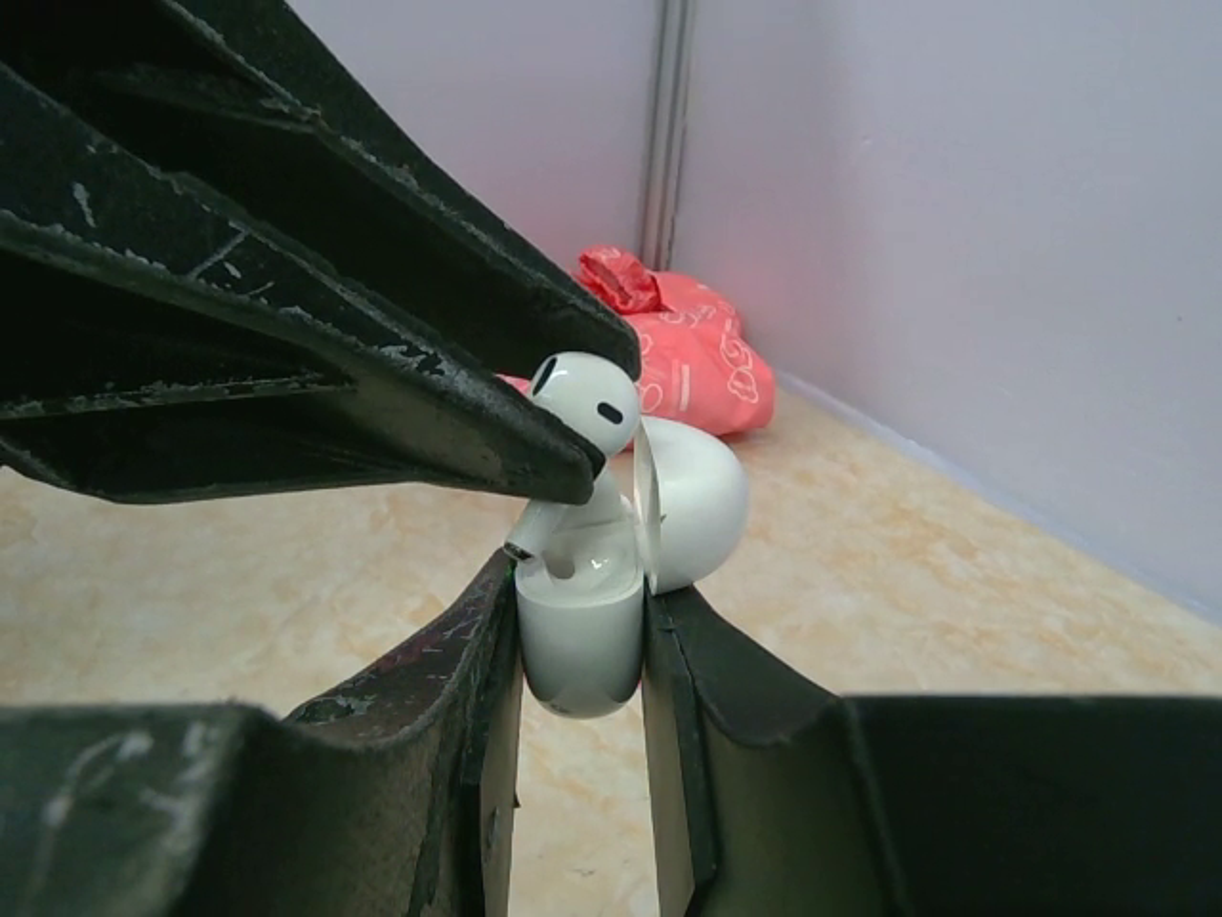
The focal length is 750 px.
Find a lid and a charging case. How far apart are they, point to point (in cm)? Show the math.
Lid: at (692, 501), depth: about 11.0 cm
Charging case: at (577, 648), depth: about 11.1 cm
Gap across the image: about 2.8 cm
Depth gap = 11.1 - 11.0 = 0.1 cm
Distance = sqrt(gap across the image^2 + depth gap^2) = sqrt(2.8^2 + 0.1^2) = 2.8 cm
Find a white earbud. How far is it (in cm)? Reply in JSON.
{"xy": [587, 400], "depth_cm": 10.5}
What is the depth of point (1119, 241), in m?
0.525
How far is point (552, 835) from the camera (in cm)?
35.3
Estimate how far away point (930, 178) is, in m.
0.632
